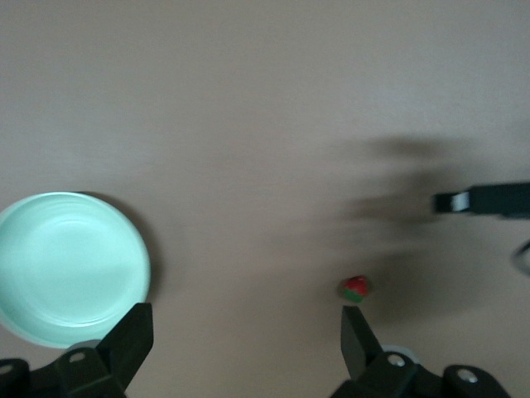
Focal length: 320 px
Nudging the plate at column 70, row 265 so it sits nearer the image's vertical centre line means moving it which way, right or left?
1) left
2) right
2) right
Are both of these false from the camera's view: 'the strawberry at column 356, row 287 is left of the gripper' and 'the gripper is right of the strawberry at column 356, row 287'?
1) no
2) yes
2) yes
Which half of the frame is the worse place to drop a tool that must not touch the strawberry at column 356, row 287, right or left?
1) left
2) right
2) right
Suppose someone pokes the plate at column 70, row 265 so it slides left in the picture; does it go away from the centre or toward the centre of the frame?
1) toward the centre
2) away from the centre
2) away from the centre
